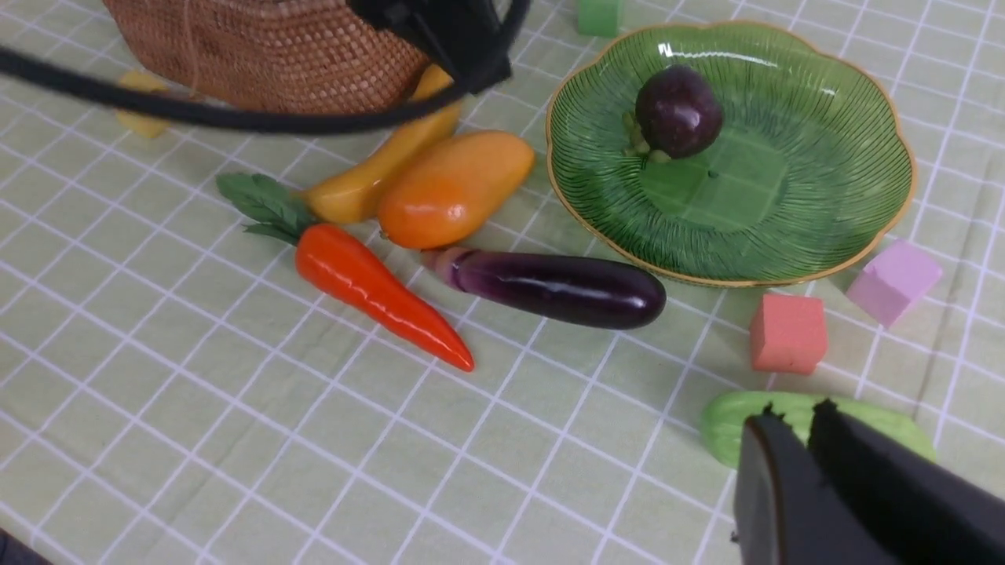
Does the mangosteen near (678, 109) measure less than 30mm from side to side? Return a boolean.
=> False
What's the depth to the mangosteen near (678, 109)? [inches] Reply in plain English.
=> The z-distance from the camera to the mangosteen near (678, 109) is 19.0in.
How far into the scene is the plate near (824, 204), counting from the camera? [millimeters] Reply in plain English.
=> The depth of the plate near (824, 204) is 514mm.
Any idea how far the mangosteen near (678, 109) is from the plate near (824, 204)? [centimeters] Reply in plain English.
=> The distance from the mangosteen near (678, 109) to the plate near (824, 204) is 13.0cm.
